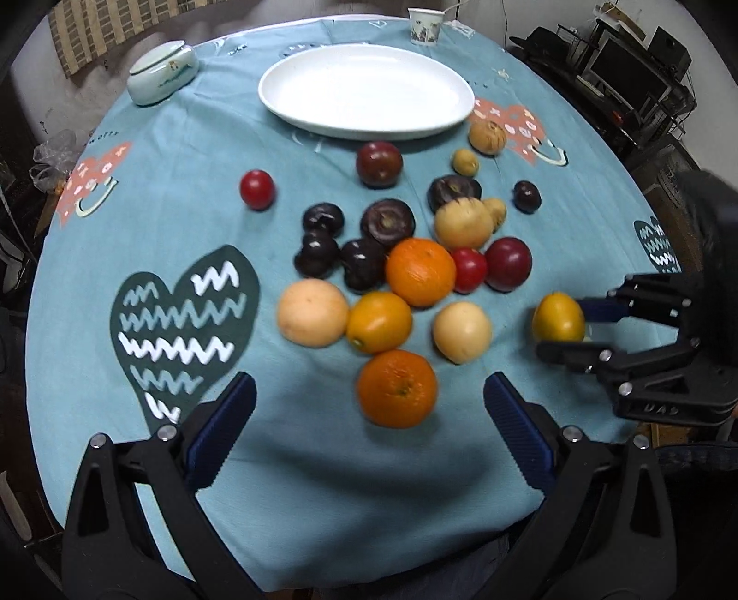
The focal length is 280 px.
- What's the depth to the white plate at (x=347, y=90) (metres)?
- 0.286 metres
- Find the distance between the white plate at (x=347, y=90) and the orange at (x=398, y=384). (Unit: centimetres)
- 33.4 centimetres
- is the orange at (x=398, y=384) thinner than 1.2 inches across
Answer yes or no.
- no
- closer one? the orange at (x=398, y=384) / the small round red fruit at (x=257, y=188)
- the orange
